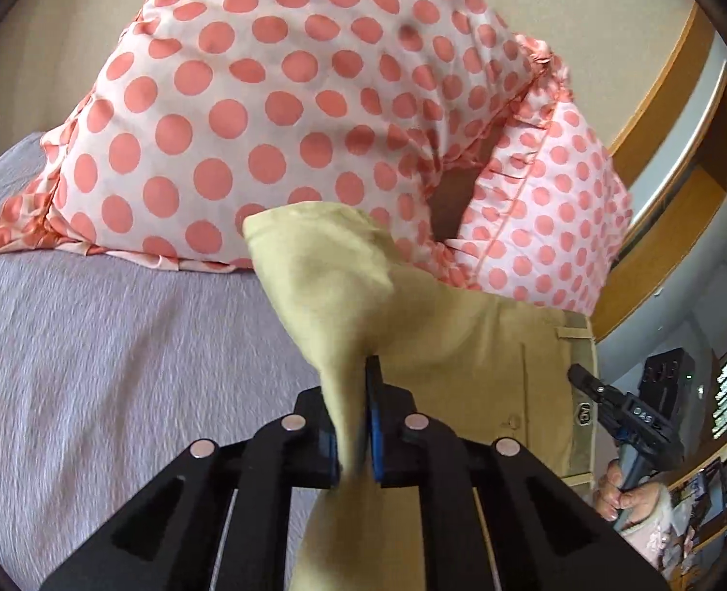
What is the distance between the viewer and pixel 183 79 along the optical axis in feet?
0.442

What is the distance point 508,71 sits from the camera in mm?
242

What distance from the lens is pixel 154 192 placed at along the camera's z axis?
6.12 inches

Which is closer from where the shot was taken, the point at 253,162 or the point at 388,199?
the point at 253,162

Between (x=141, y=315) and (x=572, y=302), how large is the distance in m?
0.534

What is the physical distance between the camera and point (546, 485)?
0.052m

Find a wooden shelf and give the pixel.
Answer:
(671, 194)

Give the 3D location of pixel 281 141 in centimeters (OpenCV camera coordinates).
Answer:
(-5.8, -11.0, 18.8)

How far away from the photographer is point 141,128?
0.134 meters

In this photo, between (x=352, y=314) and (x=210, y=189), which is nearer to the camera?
(x=352, y=314)

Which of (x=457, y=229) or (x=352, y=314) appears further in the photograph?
(x=457, y=229)

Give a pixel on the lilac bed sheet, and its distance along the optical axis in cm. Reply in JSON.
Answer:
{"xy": [115, 363], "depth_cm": 12.8}

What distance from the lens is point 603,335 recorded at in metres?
1.346

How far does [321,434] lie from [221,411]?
108mm

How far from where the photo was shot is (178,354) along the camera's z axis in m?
0.160

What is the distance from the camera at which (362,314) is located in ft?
0.401

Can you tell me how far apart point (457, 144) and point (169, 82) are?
303 millimetres

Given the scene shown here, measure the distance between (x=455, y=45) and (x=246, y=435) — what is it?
373 millimetres

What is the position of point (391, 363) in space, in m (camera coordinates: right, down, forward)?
(0.015, 0.036, 0.153)

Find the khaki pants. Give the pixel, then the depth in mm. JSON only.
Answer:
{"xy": [453, 344], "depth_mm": 187}
